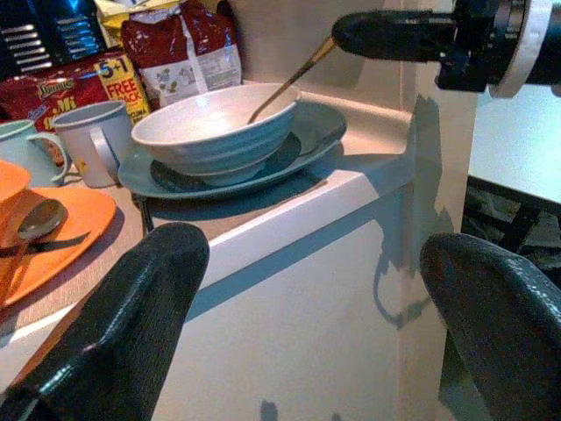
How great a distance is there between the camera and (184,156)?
28.2cm

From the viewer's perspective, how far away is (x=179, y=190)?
1.039 feet

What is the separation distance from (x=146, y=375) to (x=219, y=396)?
0.34 metres

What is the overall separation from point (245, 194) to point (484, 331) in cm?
25.9

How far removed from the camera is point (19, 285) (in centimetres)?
25.5

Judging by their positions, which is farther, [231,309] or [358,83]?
[358,83]

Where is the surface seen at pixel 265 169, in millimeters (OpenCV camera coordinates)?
(-19, -39, 335)

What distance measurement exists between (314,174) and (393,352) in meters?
0.33

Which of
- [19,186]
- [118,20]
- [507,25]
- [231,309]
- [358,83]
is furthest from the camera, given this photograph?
[118,20]

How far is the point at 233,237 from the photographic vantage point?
27.9cm

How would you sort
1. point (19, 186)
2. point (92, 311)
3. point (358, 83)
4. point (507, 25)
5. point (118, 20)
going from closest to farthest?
1. point (92, 311)
2. point (507, 25)
3. point (19, 186)
4. point (358, 83)
5. point (118, 20)

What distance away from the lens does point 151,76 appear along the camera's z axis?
519 millimetres

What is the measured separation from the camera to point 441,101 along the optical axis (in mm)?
339

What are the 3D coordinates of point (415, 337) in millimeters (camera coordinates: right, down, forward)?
(196, 190, 537)

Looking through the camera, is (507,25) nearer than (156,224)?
Yes

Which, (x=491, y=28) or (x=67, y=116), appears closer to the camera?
(x=491, y=28)

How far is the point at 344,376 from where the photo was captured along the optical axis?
485 millimetres

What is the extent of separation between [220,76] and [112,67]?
0.507 ft

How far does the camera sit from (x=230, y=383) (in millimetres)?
365

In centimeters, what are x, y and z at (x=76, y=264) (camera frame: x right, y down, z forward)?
(-16.3, 4.1, 27.6)

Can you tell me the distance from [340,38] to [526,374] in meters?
0.22

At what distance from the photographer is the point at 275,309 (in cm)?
35.4

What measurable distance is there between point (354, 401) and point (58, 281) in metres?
0.45
